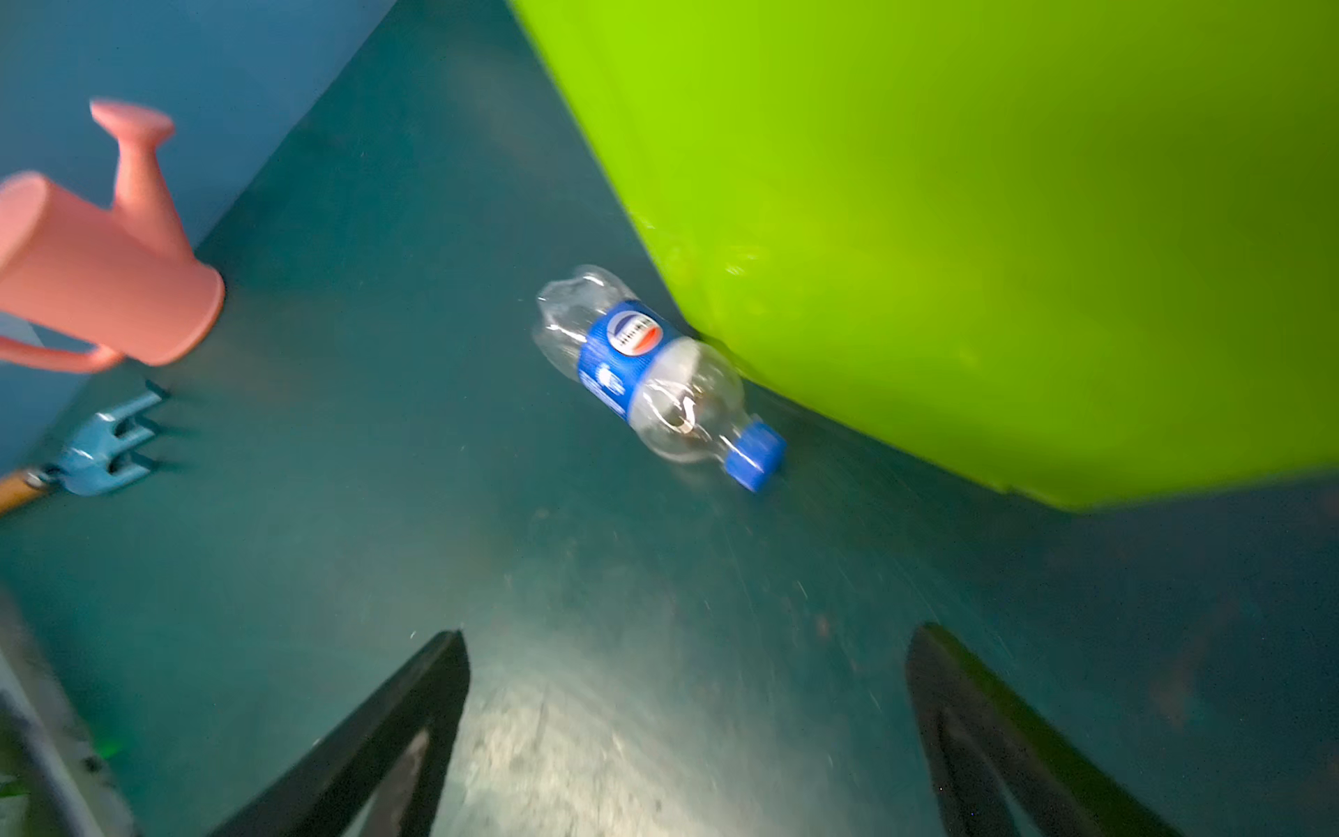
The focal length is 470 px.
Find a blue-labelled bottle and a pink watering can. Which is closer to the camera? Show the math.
Blue-labelled bottle: pixel (657, 376), depth: about 23.3 cm
Pink watering can: pixel (123, 280), depth: about 36.3 cm
Compare the depths: 23.3 < 36.3
Answer: blue-labelled bottle
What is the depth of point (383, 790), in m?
0.078
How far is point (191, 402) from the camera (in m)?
0.388
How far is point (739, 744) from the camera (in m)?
0.216
